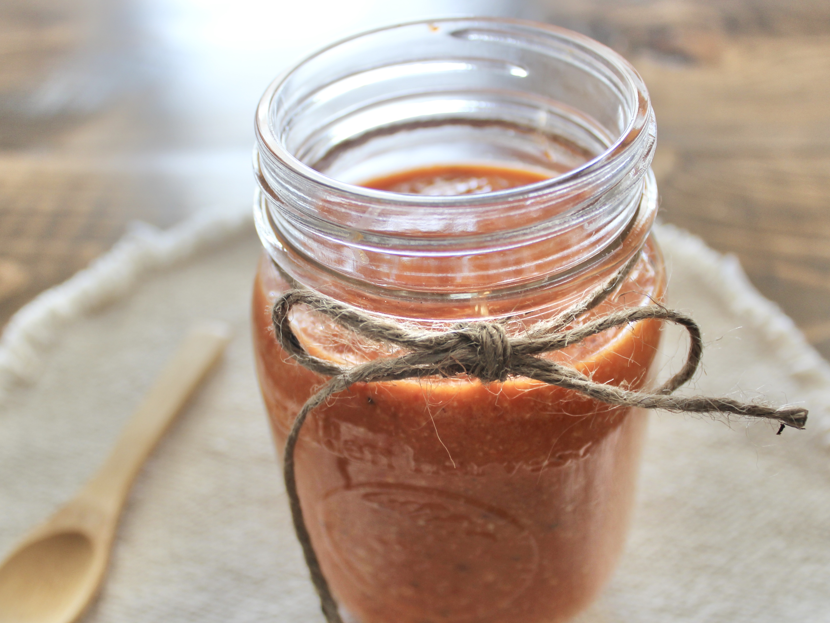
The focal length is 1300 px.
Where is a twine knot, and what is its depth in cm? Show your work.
Position in the image: (482, 365)
Edges: (307, 400), (803, 408)
Size in pixels = sqrt((803 - 307)**2 + (408 - 400)**2) = 496 px
Actual size ~ 8.4 cm
Distance from the camera = focal length * actual size / size in pixels = 1300 * 8.4 / 496 = 22.0 cm
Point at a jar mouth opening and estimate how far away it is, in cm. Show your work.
Position in the image: (482, 199)
Edges: (258, 138), (649, 103)
Size in pixels = sqrt((649 - 258)**2 + (138 - 103)**2) = 393 px
Actual size ~ 7.0 cm
Distance from the camera = focal length * actual size / size in pixels = 1300 * 7.0 / 393 = 23.2 cm
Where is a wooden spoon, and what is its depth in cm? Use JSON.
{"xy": [81, 526], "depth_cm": 31.8}
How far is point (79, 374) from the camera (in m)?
0.366
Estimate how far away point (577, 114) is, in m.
0.276
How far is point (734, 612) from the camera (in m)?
0.296
